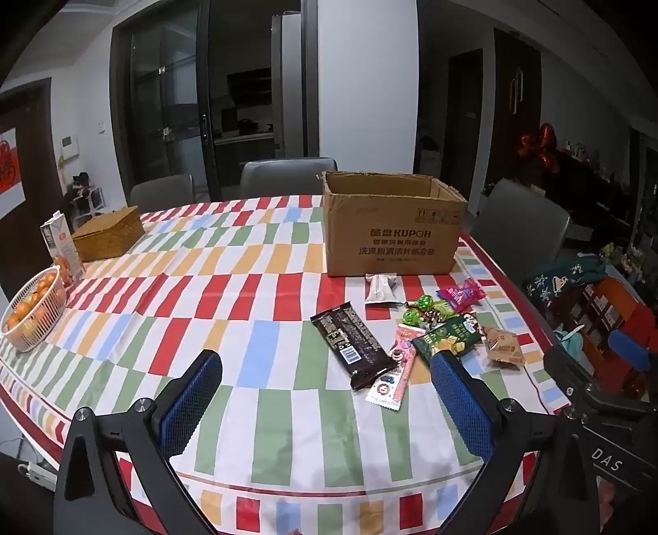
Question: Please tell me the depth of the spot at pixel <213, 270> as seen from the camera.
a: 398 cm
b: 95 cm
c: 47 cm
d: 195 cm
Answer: c

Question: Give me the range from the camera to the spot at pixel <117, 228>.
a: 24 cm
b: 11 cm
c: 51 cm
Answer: c

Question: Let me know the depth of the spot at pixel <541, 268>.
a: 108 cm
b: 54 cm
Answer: b

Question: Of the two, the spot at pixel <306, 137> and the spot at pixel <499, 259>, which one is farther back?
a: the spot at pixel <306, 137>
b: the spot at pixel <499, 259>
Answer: a

